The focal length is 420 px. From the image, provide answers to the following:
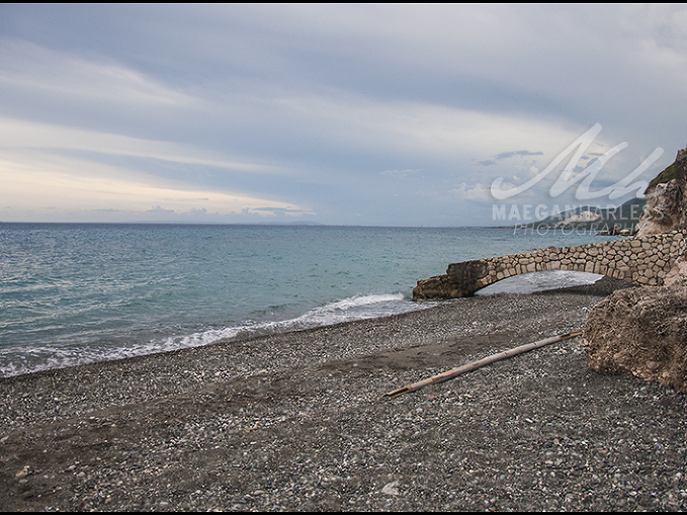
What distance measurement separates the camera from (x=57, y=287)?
851 inches

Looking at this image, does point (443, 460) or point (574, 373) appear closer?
point (443, 460)

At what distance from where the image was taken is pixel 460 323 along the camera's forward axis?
13.7 m

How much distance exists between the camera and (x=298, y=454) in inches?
210

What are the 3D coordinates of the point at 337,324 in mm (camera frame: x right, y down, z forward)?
(-209, 2335, 14726)

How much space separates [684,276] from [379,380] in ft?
21.5

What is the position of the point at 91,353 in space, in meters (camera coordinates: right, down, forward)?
(-6.86, 2.62, 11.54)

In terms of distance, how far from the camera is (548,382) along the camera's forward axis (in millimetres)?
6764

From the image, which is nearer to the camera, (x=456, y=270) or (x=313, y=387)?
(x=313, y=387)

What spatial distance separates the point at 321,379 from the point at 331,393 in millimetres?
748

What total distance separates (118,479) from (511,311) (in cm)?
1330

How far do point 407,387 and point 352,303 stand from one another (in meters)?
12.1

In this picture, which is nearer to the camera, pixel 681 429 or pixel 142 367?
pixel 681 429

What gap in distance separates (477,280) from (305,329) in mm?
9305

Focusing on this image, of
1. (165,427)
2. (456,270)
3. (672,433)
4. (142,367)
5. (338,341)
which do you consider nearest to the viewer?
(672,433)

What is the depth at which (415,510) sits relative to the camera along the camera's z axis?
4195mm

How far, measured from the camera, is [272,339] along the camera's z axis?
12.6 meters

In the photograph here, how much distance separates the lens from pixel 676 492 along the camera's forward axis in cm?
409

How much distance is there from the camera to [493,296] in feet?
61.8

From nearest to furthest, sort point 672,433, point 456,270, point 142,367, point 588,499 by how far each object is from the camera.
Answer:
point 588,499 → point 672,433 → point 142,367 → point 456,270

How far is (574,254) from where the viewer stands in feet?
55.8

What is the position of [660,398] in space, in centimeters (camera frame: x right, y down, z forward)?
(413, 184, 549)

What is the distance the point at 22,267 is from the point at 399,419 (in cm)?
3379
